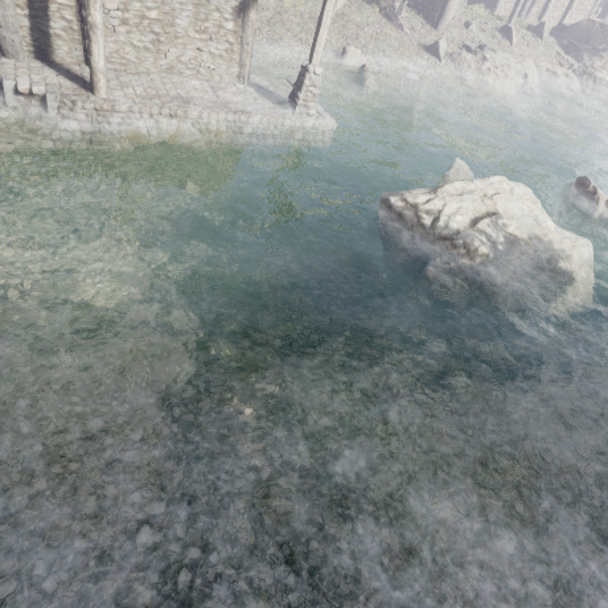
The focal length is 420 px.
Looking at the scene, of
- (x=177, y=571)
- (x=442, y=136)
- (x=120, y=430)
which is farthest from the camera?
(x=442, y=136)

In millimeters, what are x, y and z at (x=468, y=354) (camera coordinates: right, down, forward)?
(3783, 1172, 9738)

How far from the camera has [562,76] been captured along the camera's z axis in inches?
1043

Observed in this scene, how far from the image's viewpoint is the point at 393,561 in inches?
241

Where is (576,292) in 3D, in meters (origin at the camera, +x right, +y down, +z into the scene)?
(7.80, -0.32, 12.09)

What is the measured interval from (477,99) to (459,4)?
8415 mm

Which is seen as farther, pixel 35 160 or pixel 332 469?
pixel 35 160

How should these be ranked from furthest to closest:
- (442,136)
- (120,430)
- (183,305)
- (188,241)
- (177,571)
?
(442,136), (188,241), (183,305), (120,430), (177,571)

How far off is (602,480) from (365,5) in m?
25.0

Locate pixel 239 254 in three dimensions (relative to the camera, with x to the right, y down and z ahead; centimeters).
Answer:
(-160, -123, 1052)

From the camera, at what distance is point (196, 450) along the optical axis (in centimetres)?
679

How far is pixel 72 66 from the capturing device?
12707 mm

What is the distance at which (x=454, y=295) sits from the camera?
10.7m

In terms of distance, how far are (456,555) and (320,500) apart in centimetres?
215

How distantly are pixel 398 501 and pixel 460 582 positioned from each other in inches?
51.5

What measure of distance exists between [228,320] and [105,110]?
7.42m

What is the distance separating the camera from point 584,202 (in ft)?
48.4

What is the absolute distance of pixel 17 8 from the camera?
11.5 metres

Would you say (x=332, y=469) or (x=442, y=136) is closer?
(x=332, y=469)

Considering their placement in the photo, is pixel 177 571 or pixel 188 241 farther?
pixel 188 241

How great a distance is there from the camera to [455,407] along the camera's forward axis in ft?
28.0

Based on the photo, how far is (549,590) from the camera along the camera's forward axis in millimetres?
6156

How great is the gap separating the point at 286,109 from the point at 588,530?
14272 millimetres
